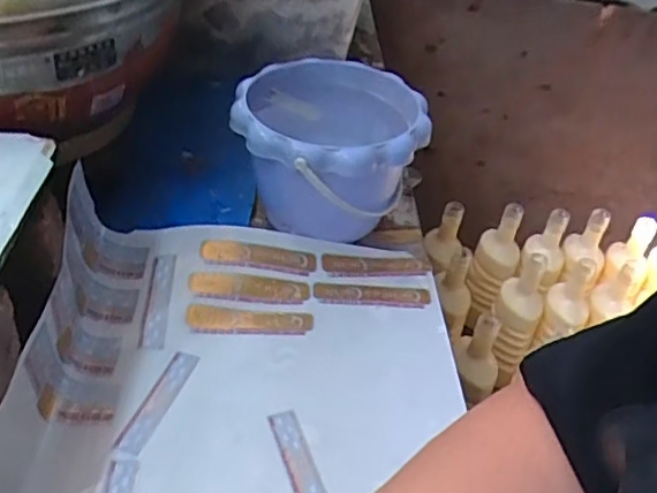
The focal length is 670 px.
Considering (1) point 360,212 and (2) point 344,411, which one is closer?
(2) point 344,411

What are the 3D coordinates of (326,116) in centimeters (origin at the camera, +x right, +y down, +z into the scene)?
(-0.1, -10.9, 56.0)

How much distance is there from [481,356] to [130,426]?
611mm

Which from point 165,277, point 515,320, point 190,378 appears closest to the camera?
point 190,378

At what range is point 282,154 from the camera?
0.47 meters

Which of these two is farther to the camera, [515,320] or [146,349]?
[515,320]

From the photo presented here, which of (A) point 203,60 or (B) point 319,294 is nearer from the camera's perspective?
(B) point 319,294

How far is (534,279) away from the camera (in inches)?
40.37

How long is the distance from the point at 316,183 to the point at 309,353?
0.397 ft

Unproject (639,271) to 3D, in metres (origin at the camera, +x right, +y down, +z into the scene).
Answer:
(0.534, 0.043, 1.147)

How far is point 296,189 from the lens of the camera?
49.7 cm

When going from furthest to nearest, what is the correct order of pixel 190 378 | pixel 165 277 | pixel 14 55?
pixel 165 277
pixel 190 378
pixel 14 55

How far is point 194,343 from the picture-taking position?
0.47 metres

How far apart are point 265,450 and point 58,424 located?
12.7cm

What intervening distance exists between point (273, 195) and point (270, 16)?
244 mm

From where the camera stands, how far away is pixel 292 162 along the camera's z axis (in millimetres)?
473

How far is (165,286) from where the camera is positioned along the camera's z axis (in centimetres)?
49.3

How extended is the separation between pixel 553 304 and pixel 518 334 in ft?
0.24

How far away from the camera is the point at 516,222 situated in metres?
1.11

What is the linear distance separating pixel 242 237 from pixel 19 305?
0.20 meters

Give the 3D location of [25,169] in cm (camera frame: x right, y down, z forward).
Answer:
(-17.4, -4.4, 38.3)

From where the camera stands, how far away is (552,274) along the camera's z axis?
3.721 ft

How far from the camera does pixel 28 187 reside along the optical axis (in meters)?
0.37
